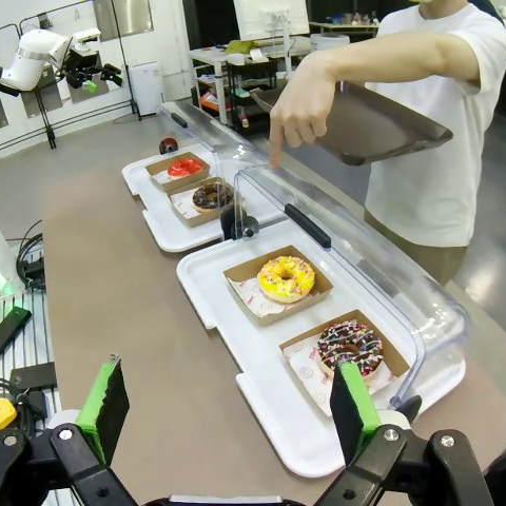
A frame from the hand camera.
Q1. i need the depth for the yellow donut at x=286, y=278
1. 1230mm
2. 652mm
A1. 2.

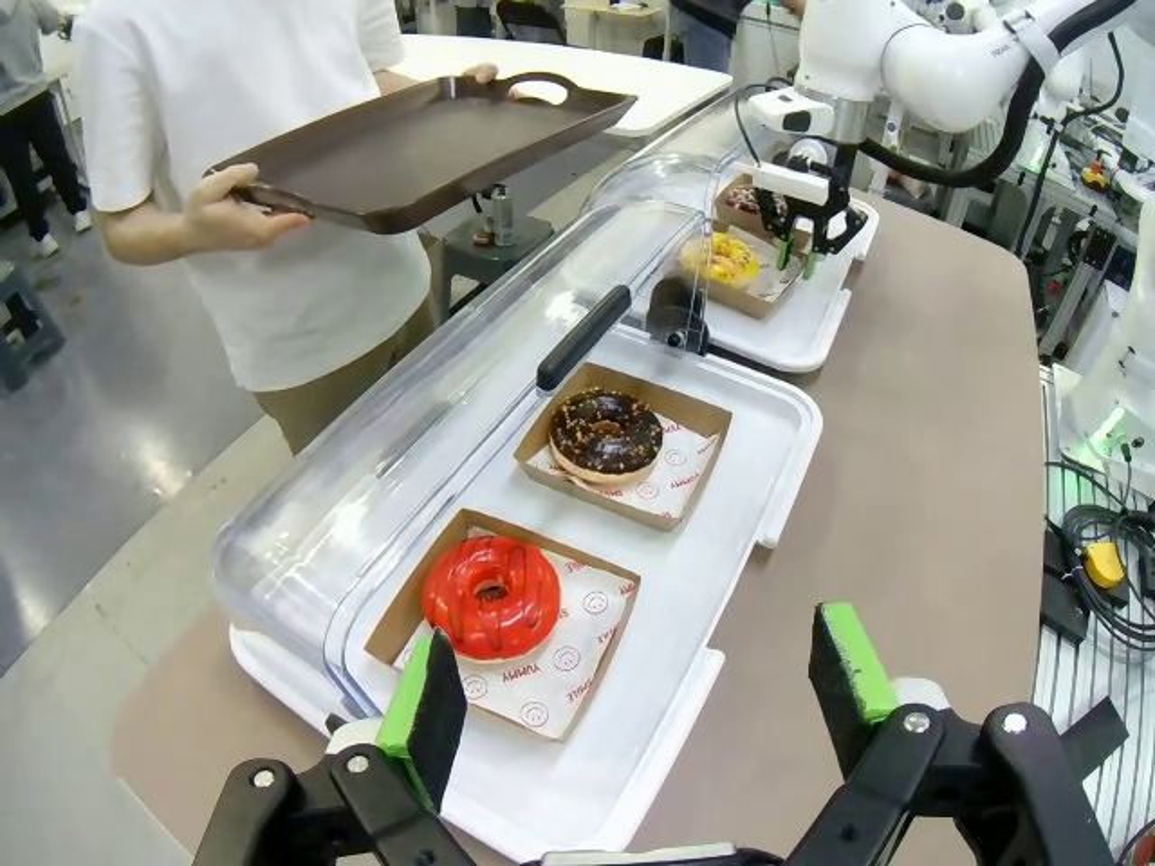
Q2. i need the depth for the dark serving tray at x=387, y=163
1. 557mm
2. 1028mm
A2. 1.

